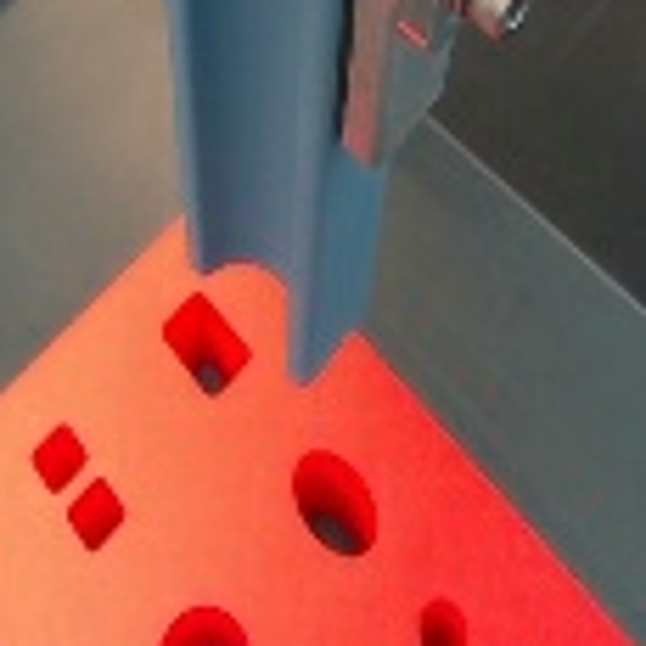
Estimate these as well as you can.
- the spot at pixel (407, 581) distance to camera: 337 mm.
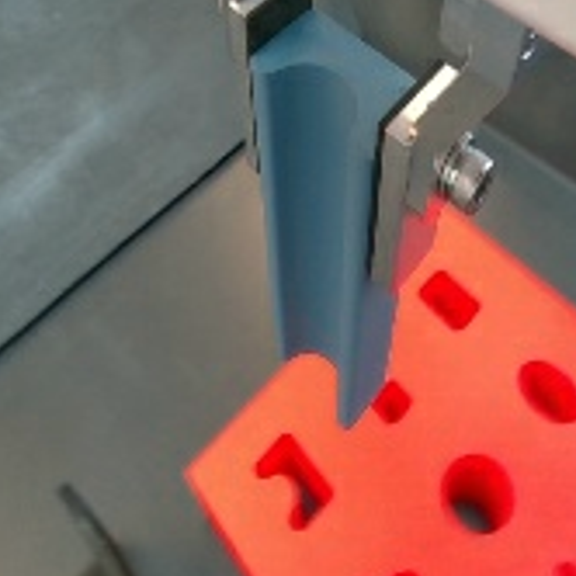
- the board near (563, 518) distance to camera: 272 mm.
